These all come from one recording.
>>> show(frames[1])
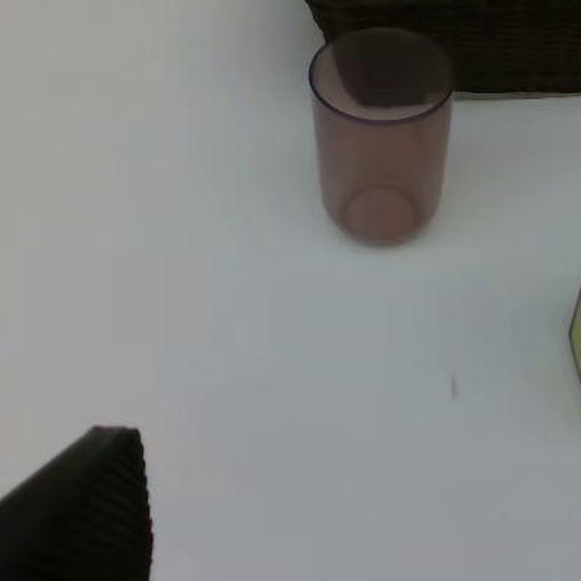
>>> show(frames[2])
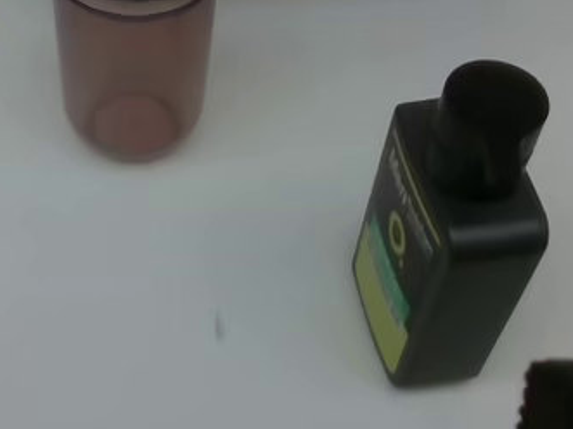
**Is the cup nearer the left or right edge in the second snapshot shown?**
Left.

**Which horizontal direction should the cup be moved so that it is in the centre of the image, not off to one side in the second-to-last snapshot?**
Left.

